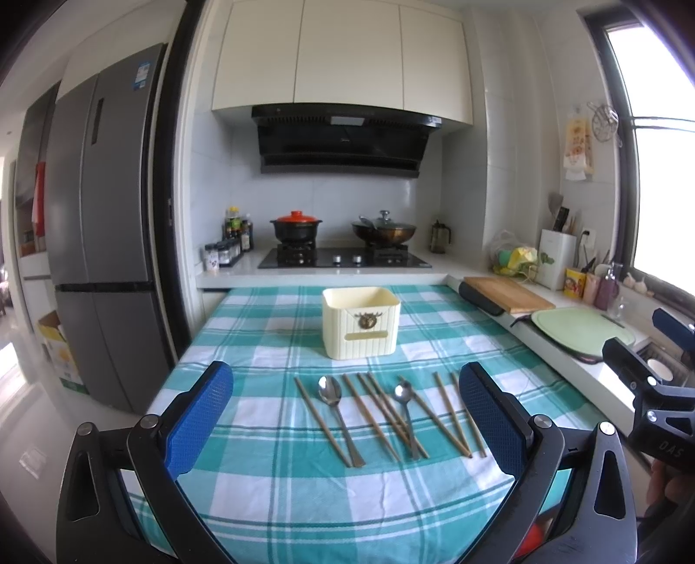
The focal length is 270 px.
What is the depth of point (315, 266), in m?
1.12
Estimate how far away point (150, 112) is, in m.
0.65
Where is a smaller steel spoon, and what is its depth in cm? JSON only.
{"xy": [404, 394], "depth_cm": 45.5}
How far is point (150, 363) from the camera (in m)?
0.97
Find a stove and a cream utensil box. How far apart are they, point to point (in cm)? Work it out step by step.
Stove: pixel (305, 255), depth ≈ 122.9 cm
Cream utensil box: pixel (360, 318), depth ≈ 55.7 cm
Gap in the image plane ≈ 30.3 cm
Depth gap = 122.9 − 55.7 = 67.2 cm
Straight-line distance = √(gap in the image plane² + depth gap²) = √(30.3² + 67.2²) = 73.7 cm
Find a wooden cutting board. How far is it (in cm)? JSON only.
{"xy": [505, 292], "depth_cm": 79.3}
